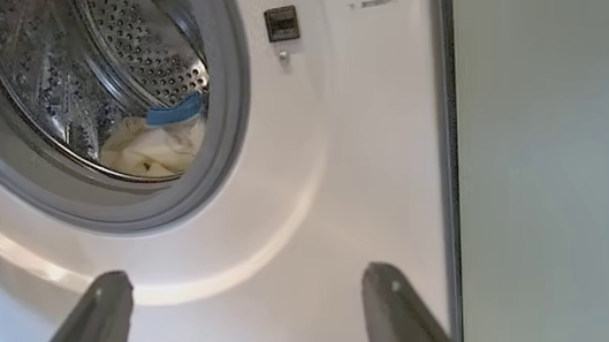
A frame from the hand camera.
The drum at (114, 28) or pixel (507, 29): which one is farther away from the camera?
The drum at (114, 28).
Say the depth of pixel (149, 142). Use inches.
That's 25.5 in.
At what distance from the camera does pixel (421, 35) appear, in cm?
Looks like 35.4 cm.
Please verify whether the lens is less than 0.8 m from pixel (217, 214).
Yes
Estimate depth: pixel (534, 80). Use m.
Roughly 0.354 m.
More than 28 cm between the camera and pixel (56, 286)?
Yes
